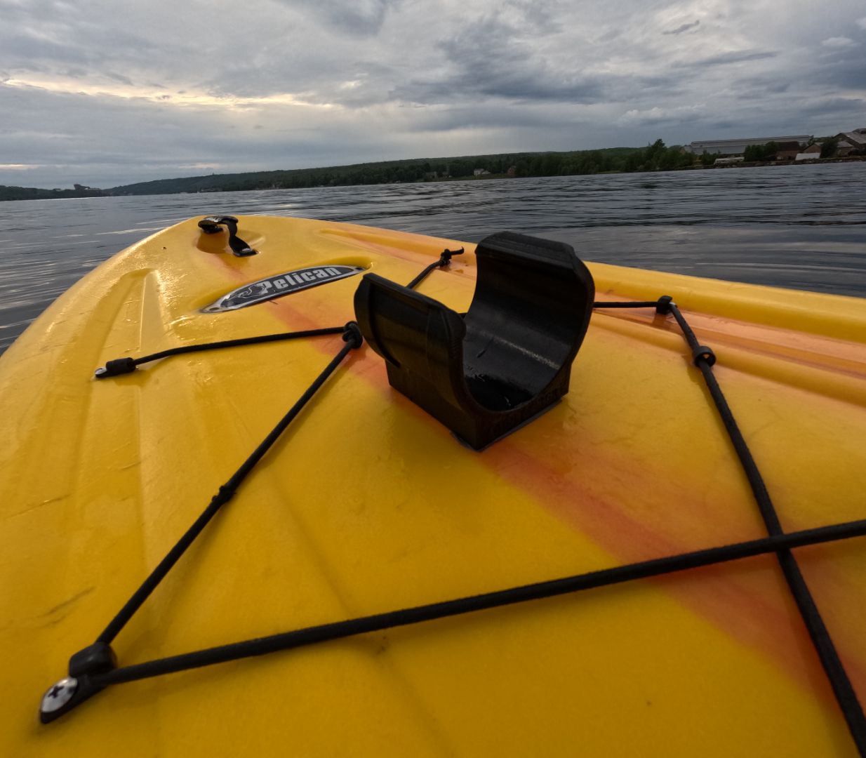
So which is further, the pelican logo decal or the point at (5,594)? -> The pelican logo decal sits farther back.
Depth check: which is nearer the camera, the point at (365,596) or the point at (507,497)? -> That would be the point at (365,596).
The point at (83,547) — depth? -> 171 mm, roughly.
